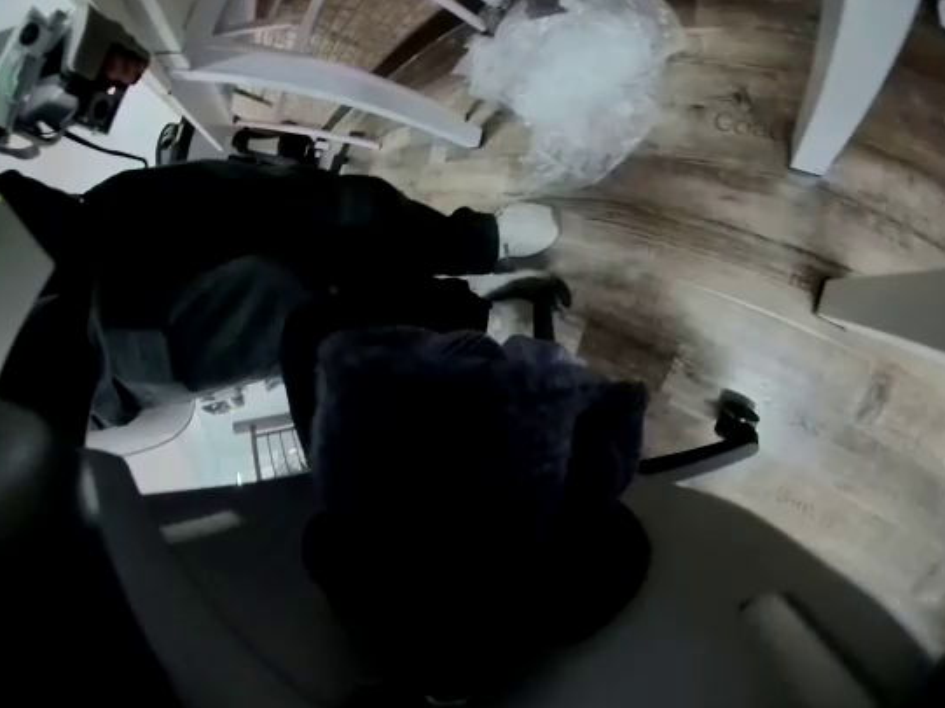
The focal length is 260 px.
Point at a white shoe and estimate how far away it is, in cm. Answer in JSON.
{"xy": [526, 229], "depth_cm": 54.0}
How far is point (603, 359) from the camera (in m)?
0.480
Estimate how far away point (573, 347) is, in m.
0.524
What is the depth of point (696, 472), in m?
0.260
